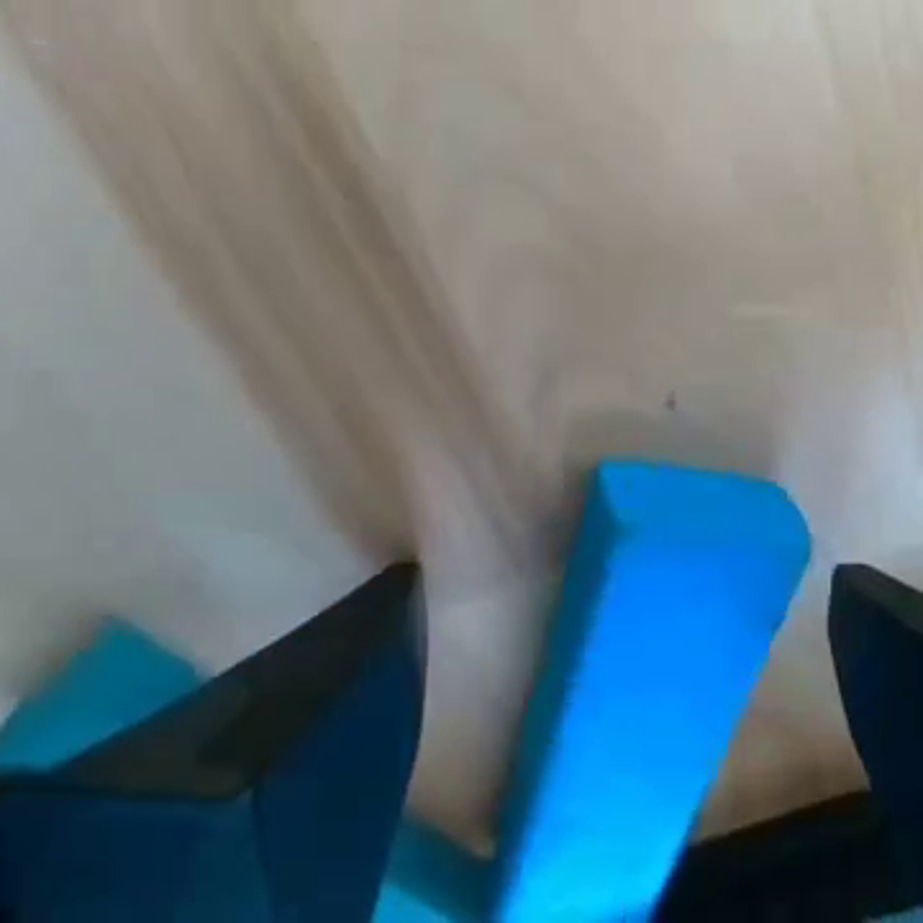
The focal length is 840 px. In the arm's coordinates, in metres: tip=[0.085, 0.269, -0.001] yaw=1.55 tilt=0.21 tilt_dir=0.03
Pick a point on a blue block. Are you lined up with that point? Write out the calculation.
Blue block: pixel (660, 639)
Going straight down, the gripper lands at: (643, 601)
Error right in the image ≈ 0.001 m
Error up in the image ≈ 0.003 m
Image right, in the arm's axes = (cos(yaw), sin(yaw)) = (cos(1.55), sin(1.55)) = (0.021, 1.000)
Image up, in the arm's axes = (-sin(yaw), cos(yaw)) = (-1.000, 0.021)
Move = error right · image right + error up · image up = 0.001 · (0.021, 1.000) + 0.003 · (-1.000, 0.021) = (-0.003, 0.001) m
Goal = tip + move = (0.085, 0.269) + (-0.003, 0.001) = (0.082, 0.270) m
Length of the move = √((-0.003)² + 0.001²) = 0.003 m
Lined up (within 0.02 m)? 0.003 < 0.02, so yes
